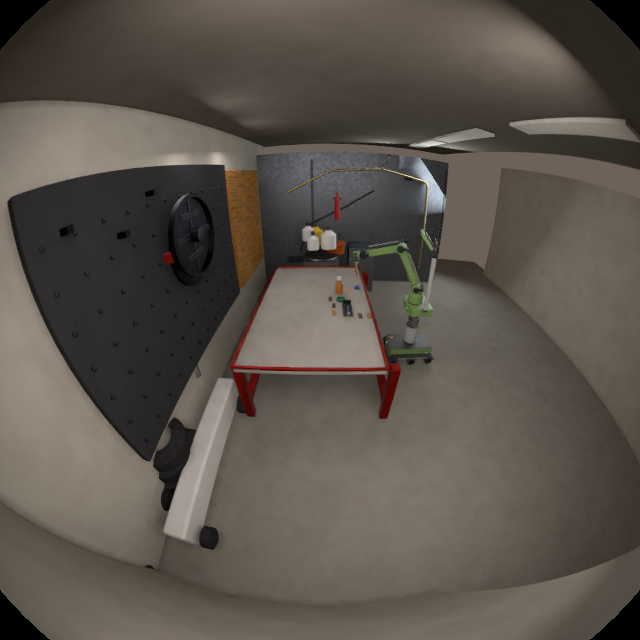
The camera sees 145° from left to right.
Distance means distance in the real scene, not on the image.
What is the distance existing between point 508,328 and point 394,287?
98.09 inches

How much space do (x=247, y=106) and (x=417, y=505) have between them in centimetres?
378.7

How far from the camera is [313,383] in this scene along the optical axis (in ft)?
9.59

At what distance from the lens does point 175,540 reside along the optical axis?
1.27 meters

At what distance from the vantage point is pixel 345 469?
1.99 metres

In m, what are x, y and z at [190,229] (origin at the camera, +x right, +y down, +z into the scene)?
(-0.980, -0.685, 1.655)

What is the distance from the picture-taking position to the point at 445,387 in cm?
276.2

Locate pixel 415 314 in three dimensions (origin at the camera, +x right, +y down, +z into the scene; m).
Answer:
(1.093, -0.063, 2.749)

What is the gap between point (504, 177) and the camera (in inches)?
169.93

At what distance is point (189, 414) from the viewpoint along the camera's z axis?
2122 millimetres

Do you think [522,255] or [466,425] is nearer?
[466,425]

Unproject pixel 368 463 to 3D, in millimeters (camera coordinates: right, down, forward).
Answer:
(445, 1316, 2030)

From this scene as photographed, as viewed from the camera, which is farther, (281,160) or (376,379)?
(281,160)

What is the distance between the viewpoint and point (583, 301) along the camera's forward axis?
2589 millimetres

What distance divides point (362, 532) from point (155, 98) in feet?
11.47

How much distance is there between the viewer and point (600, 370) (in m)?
2.14

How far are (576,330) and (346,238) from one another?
4.84 metres

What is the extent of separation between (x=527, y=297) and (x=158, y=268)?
6256 mm

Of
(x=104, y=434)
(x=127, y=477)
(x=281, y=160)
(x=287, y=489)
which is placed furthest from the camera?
(x=281, y=160)

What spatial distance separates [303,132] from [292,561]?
508.5 cm

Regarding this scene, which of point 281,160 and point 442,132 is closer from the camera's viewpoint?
point 442,132

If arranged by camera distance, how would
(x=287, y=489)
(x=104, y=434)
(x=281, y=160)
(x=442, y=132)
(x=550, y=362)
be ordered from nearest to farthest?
(x=104, y=434) < (x=287, y=489) < (x=442, y=132) < (x=550, y=362) < (x=281, y=160)

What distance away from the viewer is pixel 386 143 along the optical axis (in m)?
4.02
